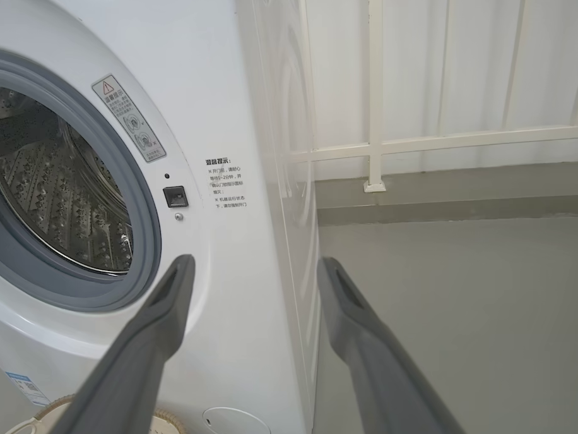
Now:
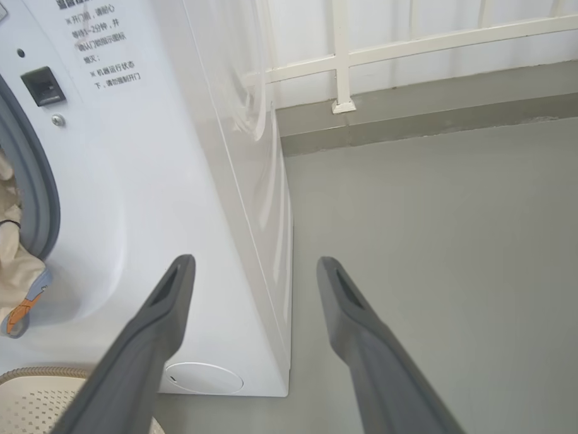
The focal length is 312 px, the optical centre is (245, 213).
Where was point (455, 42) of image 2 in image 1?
[480, 141]
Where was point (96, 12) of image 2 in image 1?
[229, 169]
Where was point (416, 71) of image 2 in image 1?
[444, 160]
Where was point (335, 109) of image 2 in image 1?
[366, 188]
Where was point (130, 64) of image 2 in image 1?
[242, 197]
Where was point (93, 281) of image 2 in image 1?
hidden
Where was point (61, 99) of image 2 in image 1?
[185, 205]
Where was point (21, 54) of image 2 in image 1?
[167, 176]
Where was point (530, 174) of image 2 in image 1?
[551, 268]
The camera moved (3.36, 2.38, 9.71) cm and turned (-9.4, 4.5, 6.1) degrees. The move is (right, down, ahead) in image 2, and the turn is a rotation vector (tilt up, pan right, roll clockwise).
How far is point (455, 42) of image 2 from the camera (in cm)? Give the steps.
In image 1: (480, 141)
Lens distortion: too large to triangulate
Depth ≈ 80.3 cm
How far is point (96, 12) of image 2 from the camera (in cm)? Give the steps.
In image 1: (229, 169)
Lens distortion: small
Without the rotation = (229, 169) rotated by (9.4, -4.5, -6.1) degrees = (196, 118)
Shift in y = 118 - 12 = 106 px
Pixels from centre = 118 - 213 = -95 px
Depth = (focal length × move down - pixels from centre × move ahead) / shift = (312 × 2.38 - (-95) × 9.71) / 106 = (742.56 - (-922.45)) / 106 = 1665.01 / 106 = 15.7 cm
